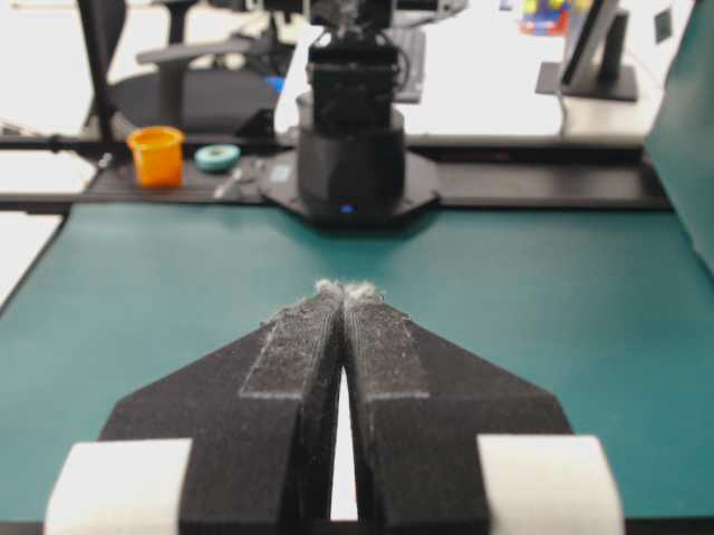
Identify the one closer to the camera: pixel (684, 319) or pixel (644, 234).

Pixel (684, 319)

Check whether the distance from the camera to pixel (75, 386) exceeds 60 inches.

Nope

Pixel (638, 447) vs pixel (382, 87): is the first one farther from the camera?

Nope

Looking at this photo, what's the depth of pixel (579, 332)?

25.5 inches

